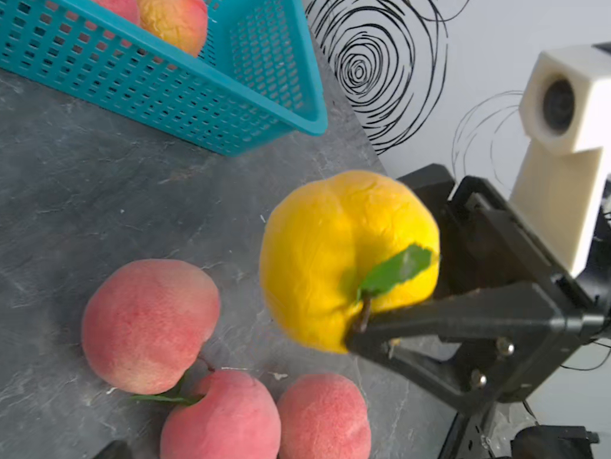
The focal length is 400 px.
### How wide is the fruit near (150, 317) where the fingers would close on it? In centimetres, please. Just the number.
6.7

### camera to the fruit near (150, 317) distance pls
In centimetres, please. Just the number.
22.0

